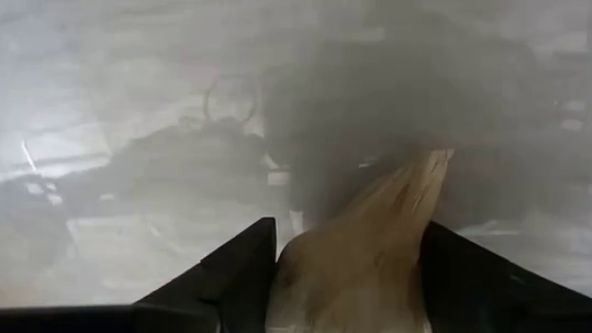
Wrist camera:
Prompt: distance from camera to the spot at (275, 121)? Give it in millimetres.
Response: 108 mm

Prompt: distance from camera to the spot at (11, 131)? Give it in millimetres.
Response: 145 mm

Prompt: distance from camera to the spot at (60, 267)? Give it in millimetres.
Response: 169 mm

